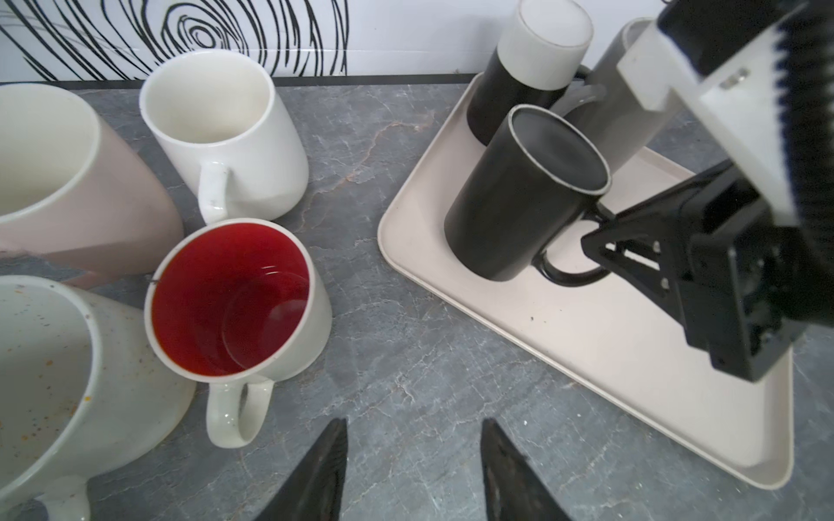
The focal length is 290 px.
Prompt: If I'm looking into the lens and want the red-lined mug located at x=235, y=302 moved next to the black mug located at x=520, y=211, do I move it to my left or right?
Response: Left.

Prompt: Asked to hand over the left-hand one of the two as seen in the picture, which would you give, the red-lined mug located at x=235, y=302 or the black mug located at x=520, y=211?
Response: The red-lined mug.

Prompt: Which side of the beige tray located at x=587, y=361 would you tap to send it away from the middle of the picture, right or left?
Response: Left.

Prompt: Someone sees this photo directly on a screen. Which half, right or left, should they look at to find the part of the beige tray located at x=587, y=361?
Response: Right.

